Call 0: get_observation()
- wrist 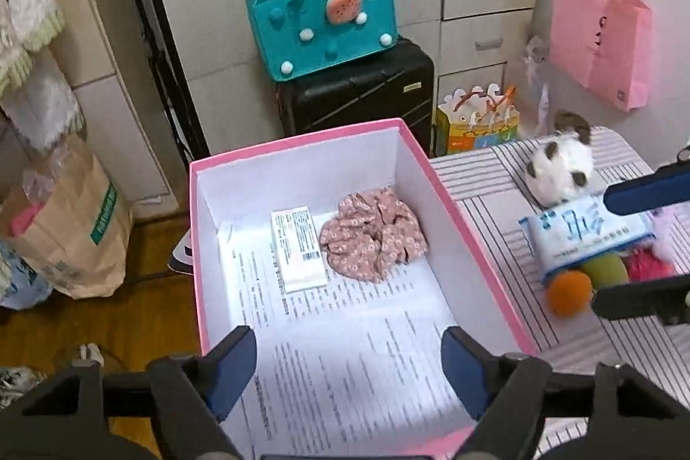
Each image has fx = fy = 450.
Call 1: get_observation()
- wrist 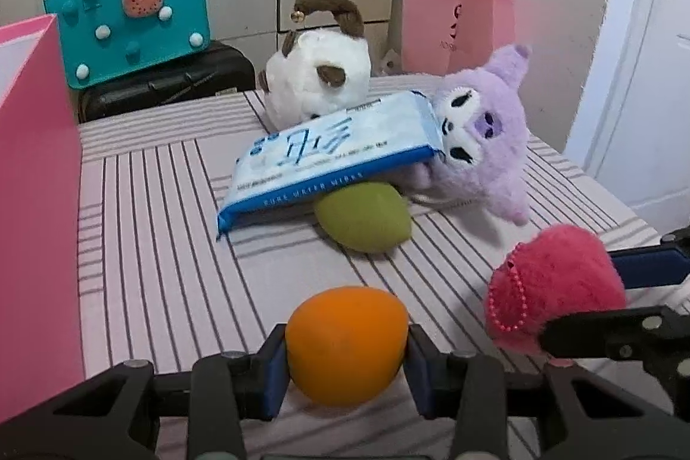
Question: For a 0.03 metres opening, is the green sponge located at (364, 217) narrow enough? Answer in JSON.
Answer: {"answer": false}

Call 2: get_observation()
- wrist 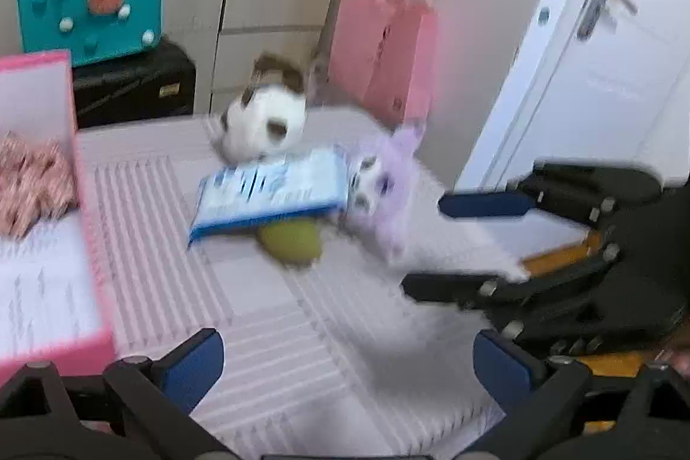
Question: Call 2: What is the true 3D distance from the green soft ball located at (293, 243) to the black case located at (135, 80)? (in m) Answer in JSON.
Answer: {"answer_m": 0.674}

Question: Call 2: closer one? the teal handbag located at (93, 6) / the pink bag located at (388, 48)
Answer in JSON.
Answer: {"answer": "teal handbag"}

